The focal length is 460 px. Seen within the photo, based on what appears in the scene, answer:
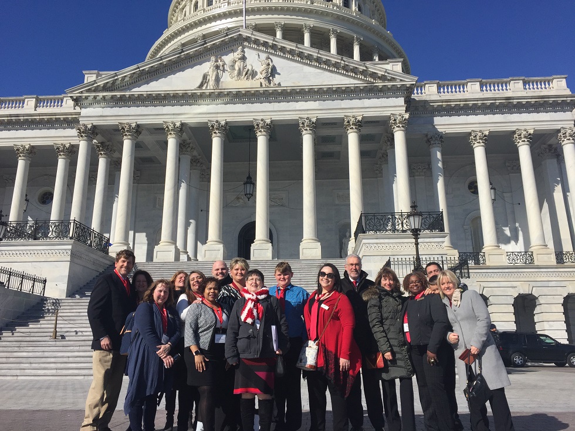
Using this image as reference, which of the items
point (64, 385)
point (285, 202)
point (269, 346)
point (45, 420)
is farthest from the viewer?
point (285, 202)

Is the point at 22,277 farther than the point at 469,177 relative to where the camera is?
No

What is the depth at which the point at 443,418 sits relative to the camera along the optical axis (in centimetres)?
628

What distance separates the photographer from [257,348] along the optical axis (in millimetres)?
5910

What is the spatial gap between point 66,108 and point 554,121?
32115 mm

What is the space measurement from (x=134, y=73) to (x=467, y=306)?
26531mm

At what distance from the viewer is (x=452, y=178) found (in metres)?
34.7

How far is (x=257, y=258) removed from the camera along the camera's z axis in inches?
998

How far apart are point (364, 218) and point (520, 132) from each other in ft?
42.3

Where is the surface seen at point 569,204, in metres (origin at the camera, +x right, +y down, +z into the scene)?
(18.72, -0.70, 30.80)

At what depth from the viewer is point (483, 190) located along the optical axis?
2802 cm

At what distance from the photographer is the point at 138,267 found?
24641 millimetres

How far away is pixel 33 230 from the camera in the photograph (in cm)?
2327

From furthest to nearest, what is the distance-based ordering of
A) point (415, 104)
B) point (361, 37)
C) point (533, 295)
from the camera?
point (361, 37)
point (415, 104)
point (533, 295)

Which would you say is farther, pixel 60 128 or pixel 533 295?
pixel 60 128

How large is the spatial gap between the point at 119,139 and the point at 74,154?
4.19 m

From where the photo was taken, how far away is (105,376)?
20.9 ft

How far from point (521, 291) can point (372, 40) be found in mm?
32771

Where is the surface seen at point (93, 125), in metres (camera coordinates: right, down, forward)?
(-11.74, -5.47, 28.06)

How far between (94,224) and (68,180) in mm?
11335

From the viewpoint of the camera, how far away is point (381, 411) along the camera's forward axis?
21.4 feet

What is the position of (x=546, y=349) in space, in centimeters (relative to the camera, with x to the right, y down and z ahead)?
(1088, 565, 1948)
